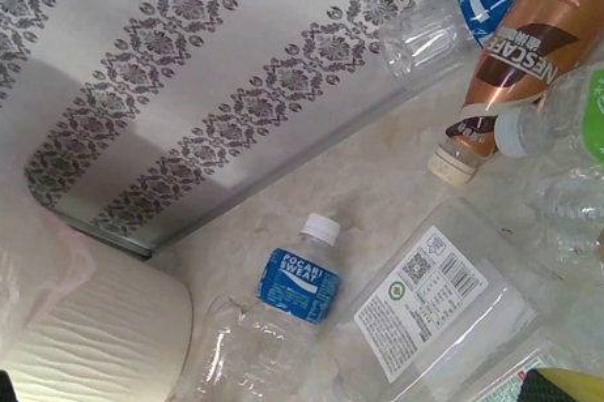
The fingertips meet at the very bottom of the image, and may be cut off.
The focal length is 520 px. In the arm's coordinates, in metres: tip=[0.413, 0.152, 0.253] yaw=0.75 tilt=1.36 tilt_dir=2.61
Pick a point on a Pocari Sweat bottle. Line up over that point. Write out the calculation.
Pocari Sweat bottle: at (298, 283)
Spot straight below the gripper: below the picture
Error right in the picture ≈ -0.188 m
Error up in the picture ≈ 0.205 m
Picture right, in the arm's axes = (cos(yaw), sin(yaw)) = (cos(0.75), sin(0.75)) = (0.732, 0.682)
Picture up, in the arm's axes = (-sin(yaw), cos(yaw)) = (-0.682, 0.732)
Move = error right × picture right + error up × picture up = -0.188 × (0.732, 0.682) + 0.205 × (-0.682, 0.732) = (-0.277, 0.022) m
New position = tip + move = (0.413, 0.152) + (-0.277, 0.022) = (0.136, 0.174) m
Length of the move = √((-0.277)² + 0.022²) = 0.278 m
Lined up to begin with (within 0.02 m)? 0.278 ≥ 0.02, so no
